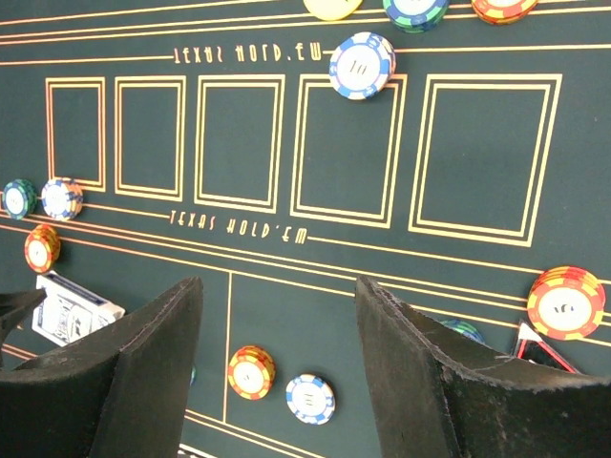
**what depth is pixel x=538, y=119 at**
I'd estimate 26.8 cm.

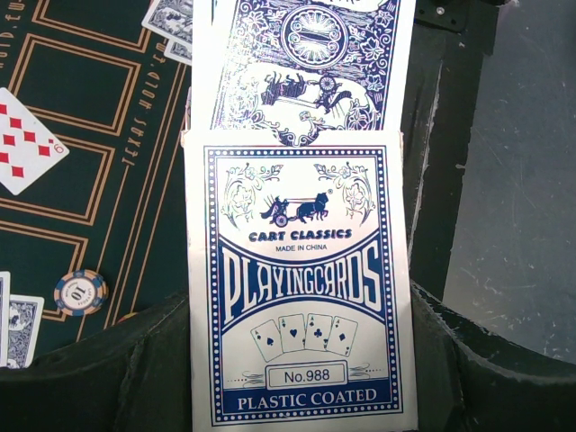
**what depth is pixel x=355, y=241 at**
I'd estimate 11.3 cm.

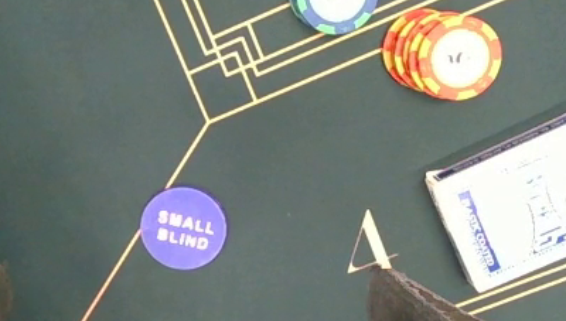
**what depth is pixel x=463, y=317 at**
I'd estimate 11.0 cm.

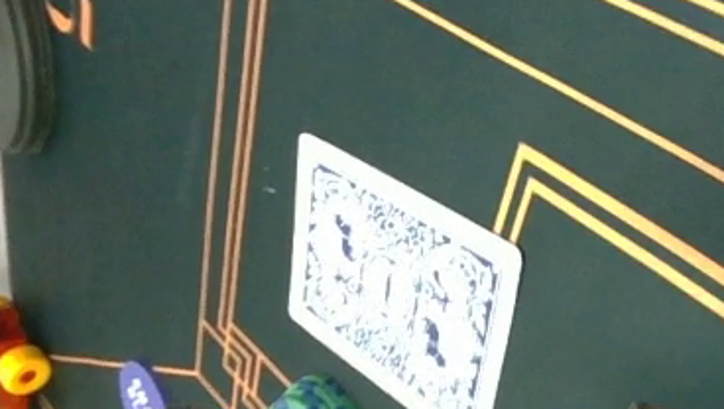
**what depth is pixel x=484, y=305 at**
I'd estimate 21.2 cm.

